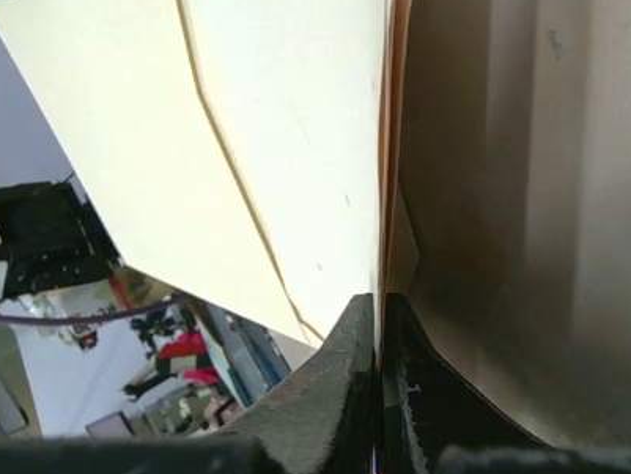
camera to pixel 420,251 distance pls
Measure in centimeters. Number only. 13.0
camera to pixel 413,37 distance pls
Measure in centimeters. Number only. 9.5
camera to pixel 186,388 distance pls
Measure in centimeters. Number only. 374.1
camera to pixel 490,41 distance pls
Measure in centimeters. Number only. 7.9
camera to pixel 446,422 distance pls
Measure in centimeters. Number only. 7.9
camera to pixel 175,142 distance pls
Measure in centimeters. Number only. 19.6
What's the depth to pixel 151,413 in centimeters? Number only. 380.1
